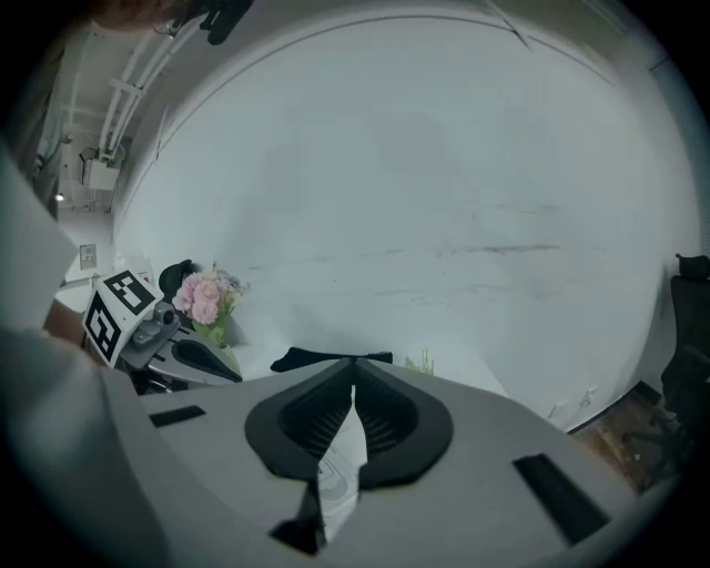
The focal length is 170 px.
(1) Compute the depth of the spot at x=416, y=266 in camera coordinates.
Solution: roughly 405 mm
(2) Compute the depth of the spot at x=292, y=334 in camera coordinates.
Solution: roughly 521 mm
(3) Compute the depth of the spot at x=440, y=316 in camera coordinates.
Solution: roughly 412 mm
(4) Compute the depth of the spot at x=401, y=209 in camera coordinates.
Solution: roughly 389 mm
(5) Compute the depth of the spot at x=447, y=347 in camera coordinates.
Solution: roughly 421 mm
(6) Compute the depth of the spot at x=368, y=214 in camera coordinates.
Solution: roughly 408 mm
